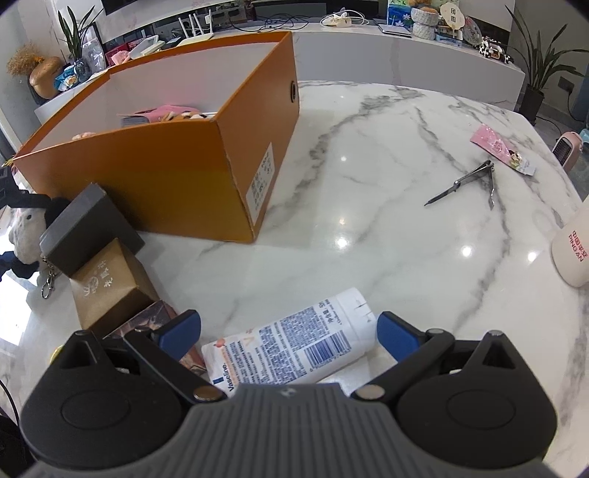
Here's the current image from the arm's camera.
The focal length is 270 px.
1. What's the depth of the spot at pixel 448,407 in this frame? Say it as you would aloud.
Five centimetres
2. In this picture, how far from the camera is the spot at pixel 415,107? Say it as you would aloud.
Thirty-four centimetres
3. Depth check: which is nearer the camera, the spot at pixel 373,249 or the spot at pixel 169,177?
The spot at pixel 169,177
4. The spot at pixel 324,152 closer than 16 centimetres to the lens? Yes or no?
No
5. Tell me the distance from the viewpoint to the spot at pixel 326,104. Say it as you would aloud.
Thirty-five centimetres
